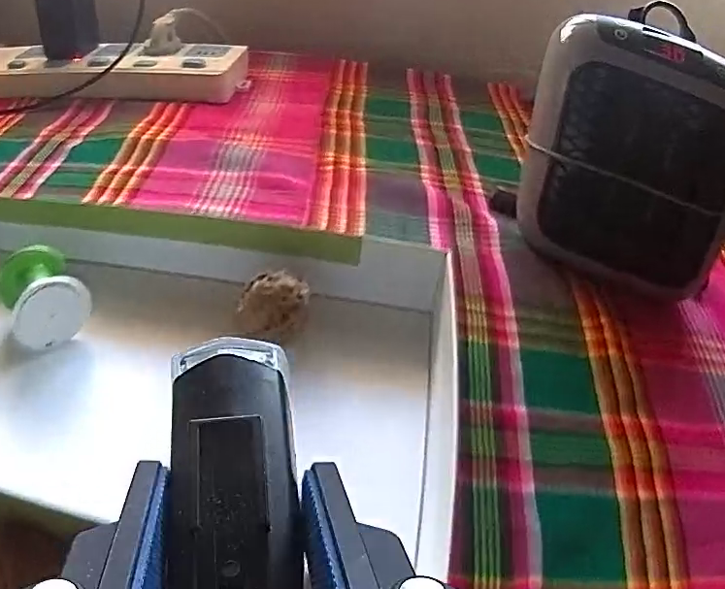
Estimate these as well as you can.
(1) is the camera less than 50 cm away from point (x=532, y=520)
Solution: yes
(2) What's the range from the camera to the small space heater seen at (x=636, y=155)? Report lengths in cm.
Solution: Somewhere near 26 cm.
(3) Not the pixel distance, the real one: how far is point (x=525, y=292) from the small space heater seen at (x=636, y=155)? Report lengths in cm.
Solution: 9 cm or so.
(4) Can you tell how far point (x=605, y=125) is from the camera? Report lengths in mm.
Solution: Its depth is about 260 mm.
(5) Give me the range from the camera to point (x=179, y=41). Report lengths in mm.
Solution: Maybe 454 mm.
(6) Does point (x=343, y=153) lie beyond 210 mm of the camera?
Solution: yes
